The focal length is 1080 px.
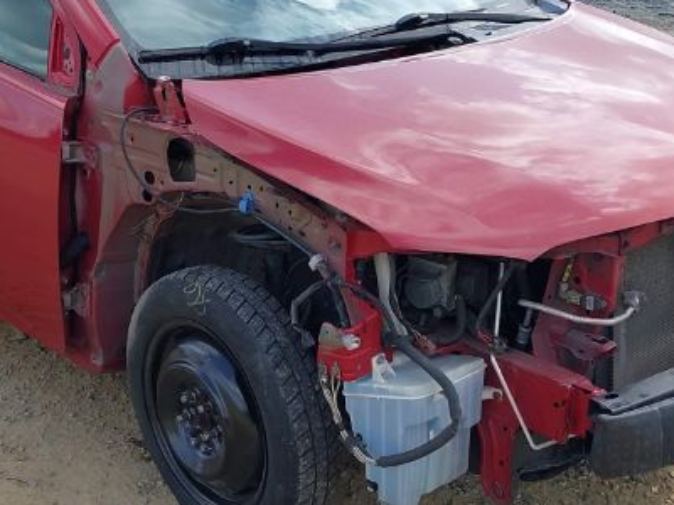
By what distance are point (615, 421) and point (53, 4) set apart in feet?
6.26

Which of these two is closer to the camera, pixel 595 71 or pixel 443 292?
pixel 443 292

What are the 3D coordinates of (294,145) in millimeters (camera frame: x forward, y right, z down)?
(2548, -103, -253)

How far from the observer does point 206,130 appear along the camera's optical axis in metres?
2.68

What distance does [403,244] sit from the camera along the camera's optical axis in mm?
2375

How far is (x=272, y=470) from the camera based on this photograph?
2.73m

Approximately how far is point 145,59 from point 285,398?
101cm

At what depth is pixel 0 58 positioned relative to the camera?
3.22m

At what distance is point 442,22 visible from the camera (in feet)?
11.0

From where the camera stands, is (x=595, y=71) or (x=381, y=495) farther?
(x=595, y=71)

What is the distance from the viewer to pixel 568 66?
3.17 m

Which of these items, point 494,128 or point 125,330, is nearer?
point 494,128

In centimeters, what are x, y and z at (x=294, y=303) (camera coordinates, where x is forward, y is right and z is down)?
(267, -11, 13)

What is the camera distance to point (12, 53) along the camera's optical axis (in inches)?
126

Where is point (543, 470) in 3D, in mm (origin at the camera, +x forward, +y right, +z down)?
(2647, 494, 524)

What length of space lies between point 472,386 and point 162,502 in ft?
3.88

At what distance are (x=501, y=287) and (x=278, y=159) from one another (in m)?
0.60

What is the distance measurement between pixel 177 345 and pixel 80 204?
52cm

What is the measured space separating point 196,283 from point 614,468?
3.69ft

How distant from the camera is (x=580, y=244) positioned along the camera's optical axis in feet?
8.17

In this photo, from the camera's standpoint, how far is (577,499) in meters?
3.23
